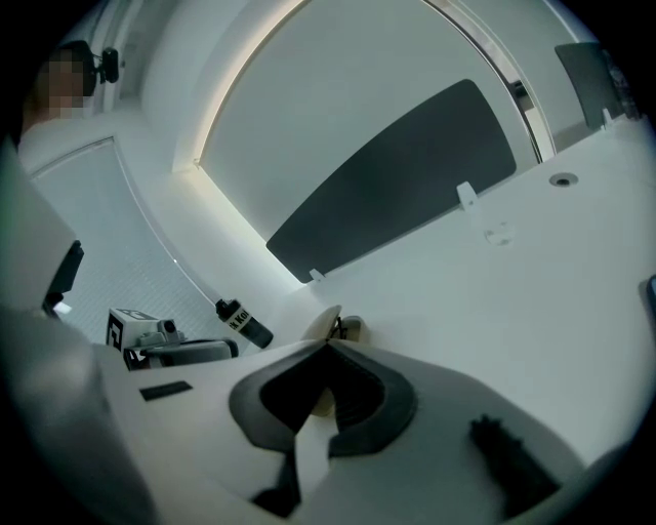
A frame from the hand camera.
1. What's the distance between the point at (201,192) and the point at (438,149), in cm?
108.8
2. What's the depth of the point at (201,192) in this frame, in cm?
70.4
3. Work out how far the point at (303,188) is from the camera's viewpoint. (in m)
0.617
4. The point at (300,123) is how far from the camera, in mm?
469
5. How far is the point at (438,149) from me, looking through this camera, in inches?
9.8
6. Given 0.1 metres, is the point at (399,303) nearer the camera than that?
No.
